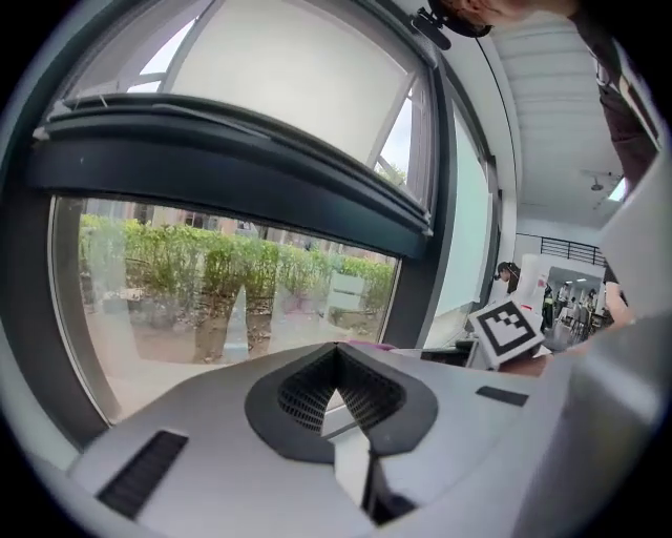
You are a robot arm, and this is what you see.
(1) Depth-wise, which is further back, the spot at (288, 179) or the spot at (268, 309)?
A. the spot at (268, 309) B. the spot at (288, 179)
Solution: A
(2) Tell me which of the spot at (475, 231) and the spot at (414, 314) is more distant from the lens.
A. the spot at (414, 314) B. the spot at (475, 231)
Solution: B
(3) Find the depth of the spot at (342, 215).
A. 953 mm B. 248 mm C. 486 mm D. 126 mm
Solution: B
